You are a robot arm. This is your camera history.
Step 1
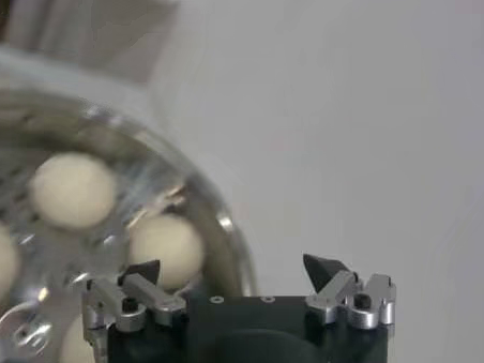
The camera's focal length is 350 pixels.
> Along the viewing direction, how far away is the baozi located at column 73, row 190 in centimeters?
30.4
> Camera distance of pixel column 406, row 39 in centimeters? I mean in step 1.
46.4
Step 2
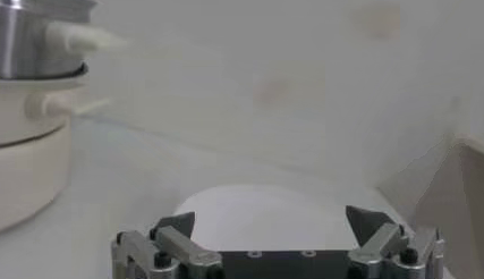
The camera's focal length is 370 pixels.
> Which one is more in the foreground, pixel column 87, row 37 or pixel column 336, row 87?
pixel column 87, row 37
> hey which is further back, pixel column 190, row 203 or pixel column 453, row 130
pixel column 453, row 130
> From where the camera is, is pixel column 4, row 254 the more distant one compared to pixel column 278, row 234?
No
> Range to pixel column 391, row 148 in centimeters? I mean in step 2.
73.7
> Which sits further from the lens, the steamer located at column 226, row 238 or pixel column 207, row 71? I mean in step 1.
pixel column 207, row 71
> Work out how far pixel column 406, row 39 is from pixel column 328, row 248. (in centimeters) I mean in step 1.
29.1
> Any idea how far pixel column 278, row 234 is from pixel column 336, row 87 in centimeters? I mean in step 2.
34.6
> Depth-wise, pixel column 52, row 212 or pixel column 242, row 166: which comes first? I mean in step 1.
pixel column 52, row 212
